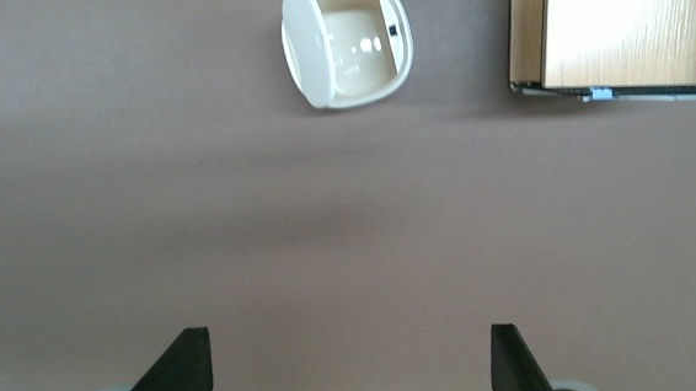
With the gripper as reference, the lid sits to the left.
For the fingertips to be even with the lid, the arm must advance 346 mm.
